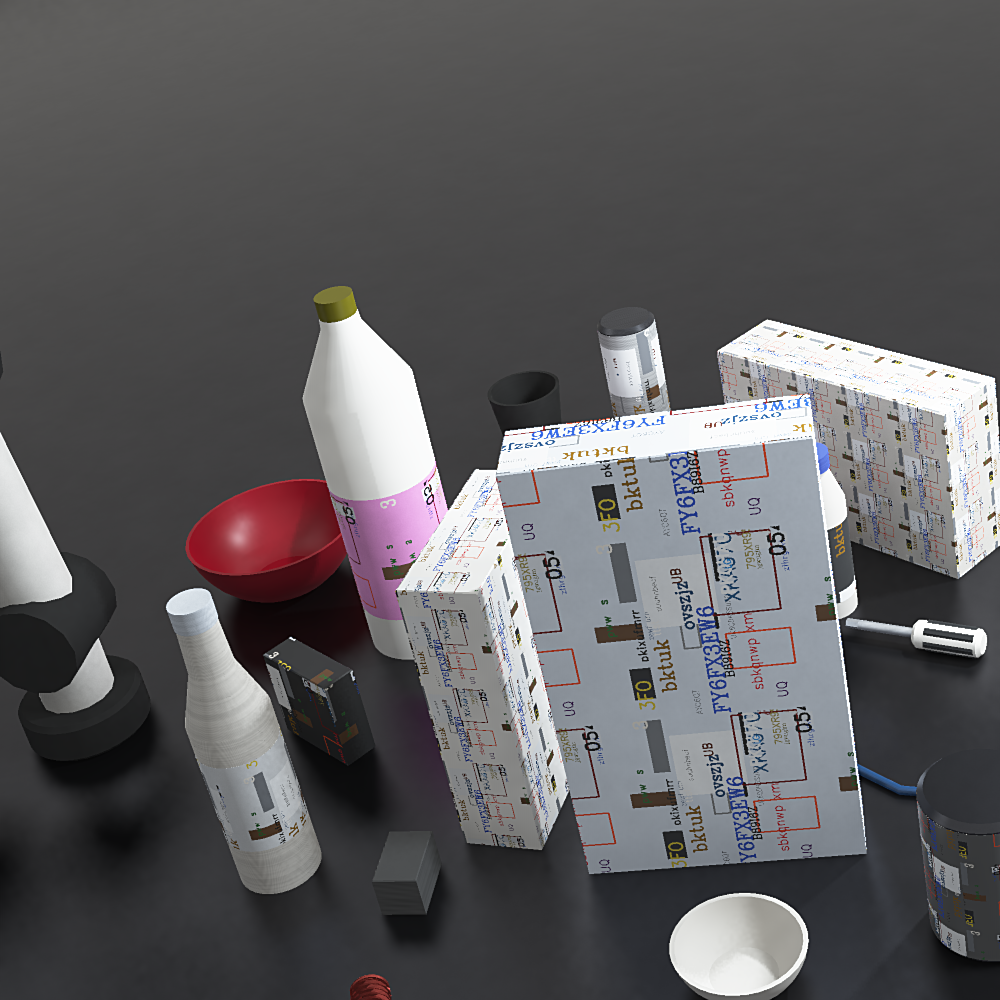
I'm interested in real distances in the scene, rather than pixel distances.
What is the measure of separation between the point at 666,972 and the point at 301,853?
28.1cm

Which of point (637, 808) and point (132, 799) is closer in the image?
point (637, 808)

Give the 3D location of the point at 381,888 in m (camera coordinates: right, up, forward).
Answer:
(-0.080, -0.261, 1.197)

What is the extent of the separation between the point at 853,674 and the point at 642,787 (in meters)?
0.249

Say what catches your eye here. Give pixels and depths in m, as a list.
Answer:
- screwdriver [933,636]: 1.321 m

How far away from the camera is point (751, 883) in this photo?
1.167 m

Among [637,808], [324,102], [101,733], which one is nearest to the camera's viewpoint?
[637,808]

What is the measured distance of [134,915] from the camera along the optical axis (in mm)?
1263

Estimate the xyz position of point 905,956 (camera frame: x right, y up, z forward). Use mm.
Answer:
(247, -278, 1087)

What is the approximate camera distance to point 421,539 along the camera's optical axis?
141.2 cm

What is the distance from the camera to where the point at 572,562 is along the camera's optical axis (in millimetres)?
1072

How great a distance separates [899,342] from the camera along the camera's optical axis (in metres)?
1.761

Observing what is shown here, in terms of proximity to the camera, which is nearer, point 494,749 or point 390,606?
point 494,749

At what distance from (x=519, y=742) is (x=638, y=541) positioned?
8.05 inches

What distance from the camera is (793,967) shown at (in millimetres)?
1058

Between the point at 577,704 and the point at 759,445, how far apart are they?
22.0cm

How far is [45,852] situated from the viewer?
1344 millimetres

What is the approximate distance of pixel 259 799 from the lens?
121.1cm
